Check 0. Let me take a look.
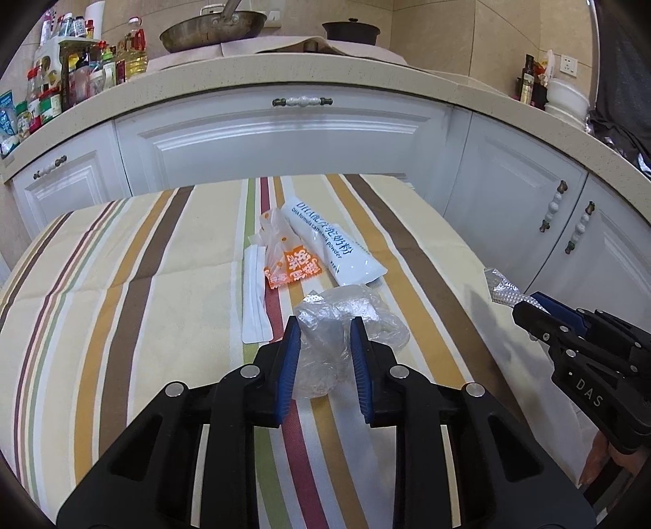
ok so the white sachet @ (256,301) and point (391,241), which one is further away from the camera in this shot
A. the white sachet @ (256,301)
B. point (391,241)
B

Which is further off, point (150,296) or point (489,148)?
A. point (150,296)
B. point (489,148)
B

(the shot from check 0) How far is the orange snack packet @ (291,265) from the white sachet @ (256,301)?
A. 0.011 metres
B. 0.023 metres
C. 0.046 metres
C

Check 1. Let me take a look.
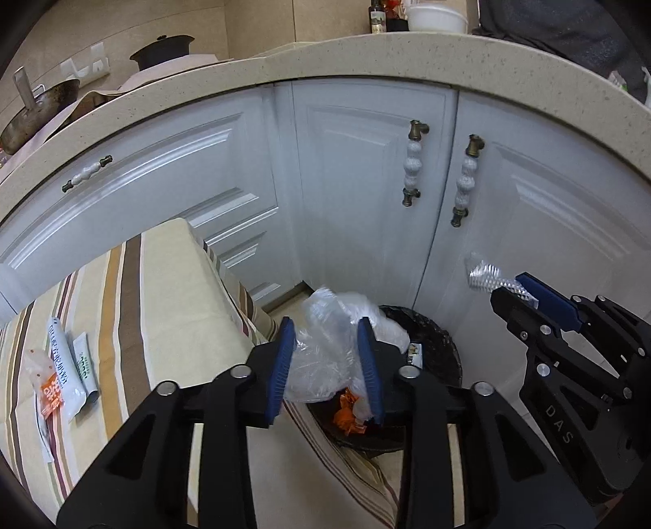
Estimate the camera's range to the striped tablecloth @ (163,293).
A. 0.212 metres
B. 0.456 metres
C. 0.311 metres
A

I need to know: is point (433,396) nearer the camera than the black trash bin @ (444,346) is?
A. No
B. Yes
B

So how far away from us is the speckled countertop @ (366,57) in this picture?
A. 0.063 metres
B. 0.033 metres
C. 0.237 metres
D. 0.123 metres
C

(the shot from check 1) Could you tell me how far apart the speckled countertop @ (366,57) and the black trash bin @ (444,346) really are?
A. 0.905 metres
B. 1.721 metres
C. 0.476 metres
C

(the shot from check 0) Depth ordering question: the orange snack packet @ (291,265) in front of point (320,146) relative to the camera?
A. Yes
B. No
A

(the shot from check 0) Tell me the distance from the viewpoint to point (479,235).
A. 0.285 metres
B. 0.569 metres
B

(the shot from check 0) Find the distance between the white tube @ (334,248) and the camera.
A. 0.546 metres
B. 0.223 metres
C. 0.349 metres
B

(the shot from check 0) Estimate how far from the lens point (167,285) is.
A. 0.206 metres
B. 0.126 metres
A

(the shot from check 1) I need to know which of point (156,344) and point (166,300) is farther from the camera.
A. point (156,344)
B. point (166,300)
B

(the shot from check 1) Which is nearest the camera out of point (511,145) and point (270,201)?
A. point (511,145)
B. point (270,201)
A

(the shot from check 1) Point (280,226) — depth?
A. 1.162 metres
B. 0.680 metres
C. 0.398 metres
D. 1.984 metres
B

